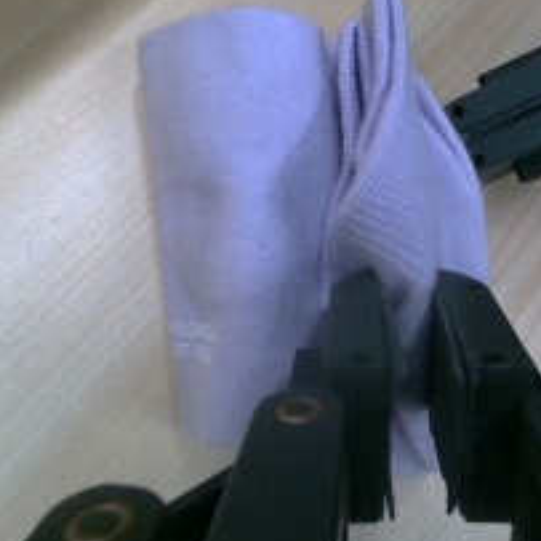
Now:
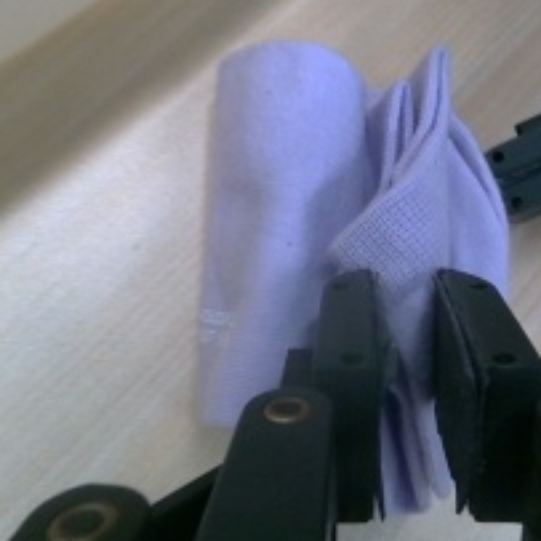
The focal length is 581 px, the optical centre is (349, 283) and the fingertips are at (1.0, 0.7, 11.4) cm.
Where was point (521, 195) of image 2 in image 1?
[483, 153]
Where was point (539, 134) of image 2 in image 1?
[502, 85]
